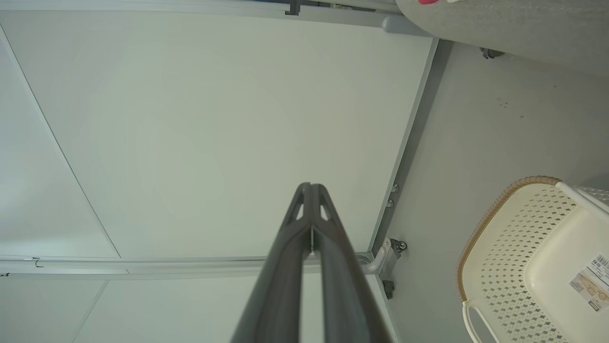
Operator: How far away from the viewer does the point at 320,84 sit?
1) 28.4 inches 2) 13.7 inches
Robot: 1) 28.4 inches
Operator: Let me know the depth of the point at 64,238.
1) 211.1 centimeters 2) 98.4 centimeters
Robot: 2) 98.4 centimeters
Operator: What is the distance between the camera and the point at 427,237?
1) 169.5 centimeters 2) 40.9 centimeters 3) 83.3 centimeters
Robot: 3) 83.3 centimeters
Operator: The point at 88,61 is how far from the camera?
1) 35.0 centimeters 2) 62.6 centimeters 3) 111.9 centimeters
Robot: 2) 62.6 centimeters
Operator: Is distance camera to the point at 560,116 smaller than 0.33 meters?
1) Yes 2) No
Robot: 2) No
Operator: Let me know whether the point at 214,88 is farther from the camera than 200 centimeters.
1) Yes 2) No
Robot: 2) No
